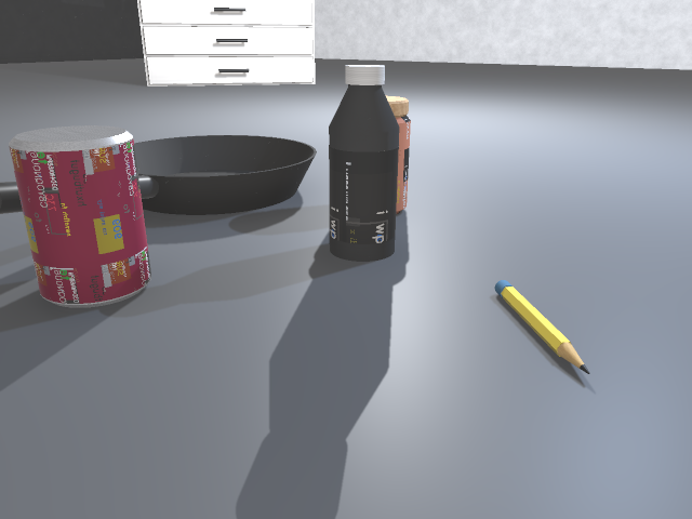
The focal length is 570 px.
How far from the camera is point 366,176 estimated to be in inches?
16.99

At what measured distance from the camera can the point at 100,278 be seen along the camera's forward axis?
1.213ft

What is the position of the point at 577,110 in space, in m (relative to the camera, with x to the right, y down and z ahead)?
(0.571, -0.366, 1.392)

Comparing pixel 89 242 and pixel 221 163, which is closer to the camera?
pixel 89 242

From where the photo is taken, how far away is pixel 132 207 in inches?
14.82

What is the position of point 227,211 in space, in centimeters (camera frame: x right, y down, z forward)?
(-12.0, -4.9, 57.5)

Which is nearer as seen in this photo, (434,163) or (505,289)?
(505,289)

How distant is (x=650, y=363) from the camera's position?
317 millimetres

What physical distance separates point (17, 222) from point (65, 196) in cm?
24.9

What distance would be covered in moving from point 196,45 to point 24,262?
5.497 feet

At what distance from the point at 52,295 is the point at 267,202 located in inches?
10.33

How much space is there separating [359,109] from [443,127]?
75.1cm

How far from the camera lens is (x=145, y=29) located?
6.168 feet

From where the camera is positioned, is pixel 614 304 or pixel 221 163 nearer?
pixel 614 304

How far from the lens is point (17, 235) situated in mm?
512

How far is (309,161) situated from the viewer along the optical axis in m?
0.618

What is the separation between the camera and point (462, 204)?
0.612 metres
